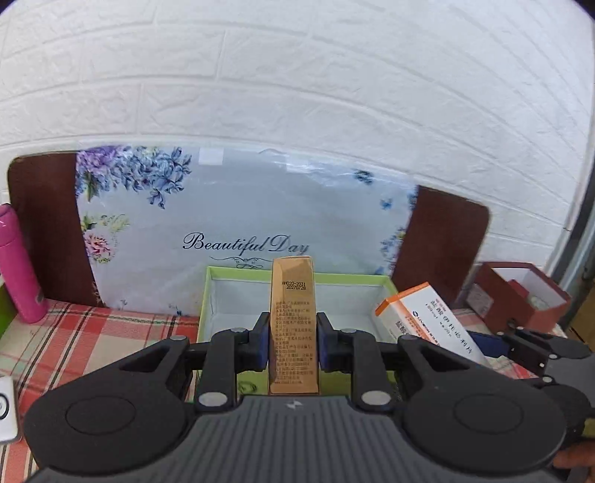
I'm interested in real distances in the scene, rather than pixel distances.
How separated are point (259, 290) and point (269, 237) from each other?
3.35 inches

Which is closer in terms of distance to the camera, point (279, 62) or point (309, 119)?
point (279, 62)

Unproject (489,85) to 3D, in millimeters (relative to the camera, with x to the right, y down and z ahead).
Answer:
(342, -290, 325)

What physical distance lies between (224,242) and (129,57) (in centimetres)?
28.8

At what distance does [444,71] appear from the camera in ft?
1.017

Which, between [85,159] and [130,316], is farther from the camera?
[130,316]

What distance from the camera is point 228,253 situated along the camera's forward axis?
1.229 feet

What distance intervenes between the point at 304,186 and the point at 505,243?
0.526 m

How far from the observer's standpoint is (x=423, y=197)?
0.390 metres

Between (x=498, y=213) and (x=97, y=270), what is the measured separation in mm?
753

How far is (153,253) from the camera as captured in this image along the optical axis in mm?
350

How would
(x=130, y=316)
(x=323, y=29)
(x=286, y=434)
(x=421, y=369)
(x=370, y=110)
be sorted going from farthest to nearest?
(x=130, y=316) → (x=370, y=110) → (x=323, y=29) → (x=421, y=369) → (x=286, y=434)

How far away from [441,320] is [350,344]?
0.140 meters

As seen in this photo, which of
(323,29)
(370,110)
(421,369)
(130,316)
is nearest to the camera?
(421,369)

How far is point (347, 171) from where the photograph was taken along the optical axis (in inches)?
13.87

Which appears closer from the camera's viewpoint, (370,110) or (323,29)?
(323,29)

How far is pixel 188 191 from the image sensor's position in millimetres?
320

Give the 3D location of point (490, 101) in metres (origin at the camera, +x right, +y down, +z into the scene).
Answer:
(0.347, -0.265, 0.341)

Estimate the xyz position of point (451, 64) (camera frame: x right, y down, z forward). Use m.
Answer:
(0.246, -0.291, 0.303)

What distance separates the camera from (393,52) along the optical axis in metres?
0.290

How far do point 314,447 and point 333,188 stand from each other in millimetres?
337

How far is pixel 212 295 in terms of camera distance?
381mm

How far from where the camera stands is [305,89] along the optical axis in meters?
0.306
